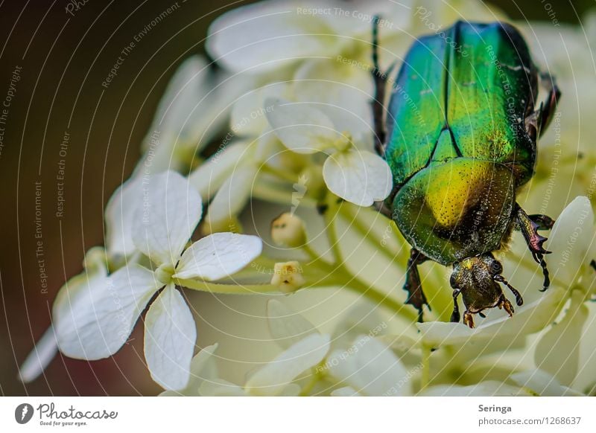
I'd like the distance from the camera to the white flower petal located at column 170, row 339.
About 4.7 cm.
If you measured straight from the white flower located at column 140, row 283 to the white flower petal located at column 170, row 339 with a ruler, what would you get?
About 0.4 cm.
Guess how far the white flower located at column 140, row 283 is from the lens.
About 4.7 cm.
